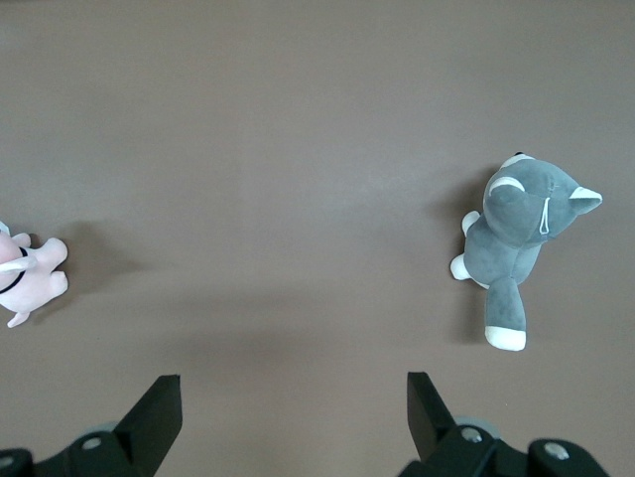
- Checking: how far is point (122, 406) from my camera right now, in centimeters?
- roughly 63.0 centimeters
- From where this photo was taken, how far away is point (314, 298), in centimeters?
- roughly 62.6 centimeters
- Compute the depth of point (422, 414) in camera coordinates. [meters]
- roughly 0.126 meters
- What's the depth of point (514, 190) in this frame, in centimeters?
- roughly 47.3 centimeters
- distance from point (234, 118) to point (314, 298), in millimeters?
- roughly 318 millimeters
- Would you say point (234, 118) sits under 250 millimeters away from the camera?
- no
